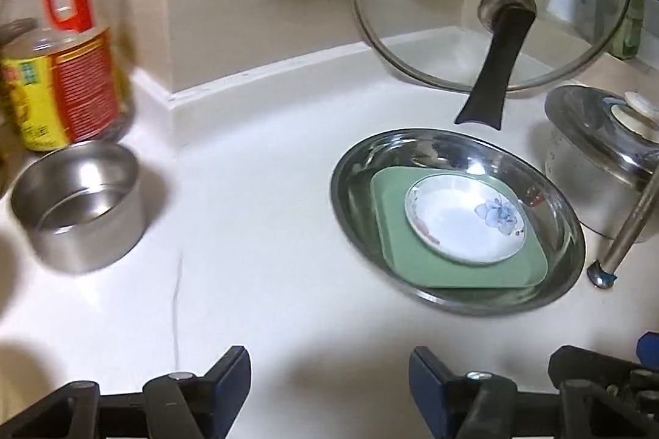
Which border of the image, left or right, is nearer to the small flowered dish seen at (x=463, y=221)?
right

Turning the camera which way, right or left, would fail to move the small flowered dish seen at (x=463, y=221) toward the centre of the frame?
left

